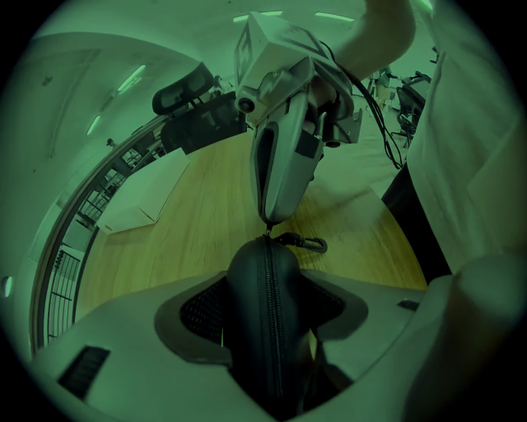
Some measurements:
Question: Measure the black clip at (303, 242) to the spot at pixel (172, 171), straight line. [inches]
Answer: I get 14.0 inches.

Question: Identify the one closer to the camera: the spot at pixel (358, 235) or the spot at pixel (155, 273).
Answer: Looks like the spot at pixel (358, 235).

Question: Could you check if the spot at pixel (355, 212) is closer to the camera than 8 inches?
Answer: Yes.

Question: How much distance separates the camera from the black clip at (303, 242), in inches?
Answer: Approximately 5.3 inches.

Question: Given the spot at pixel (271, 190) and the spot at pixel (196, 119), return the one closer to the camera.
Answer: Pretty sure it's the spot at pixel (271, 190).

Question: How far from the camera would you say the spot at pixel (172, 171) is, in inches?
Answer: 11.2 inches.

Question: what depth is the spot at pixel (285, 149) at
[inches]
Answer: The spot at pixel (285, 149) sits about 3.1 inches away.

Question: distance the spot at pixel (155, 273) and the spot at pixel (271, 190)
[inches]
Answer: Around 8.6 inches, point to point.

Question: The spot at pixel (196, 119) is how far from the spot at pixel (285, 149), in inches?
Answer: About 26.4 inches.

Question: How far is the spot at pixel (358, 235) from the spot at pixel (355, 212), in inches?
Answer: I get 1.3 inches.

